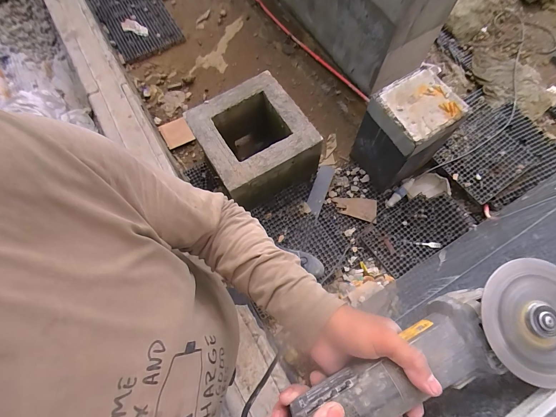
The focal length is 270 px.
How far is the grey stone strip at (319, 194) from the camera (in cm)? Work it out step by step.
Edges: (329, 165), (312, 213)
Actual size ≈ 28.6 cm
Size in pixels = sqrt((329 - 312)^2 + (213 - 165)^2) = 51 px
Depth = focal length * actual size / size in pixels = 270 * 28.6 / 51 = 151.4 cm
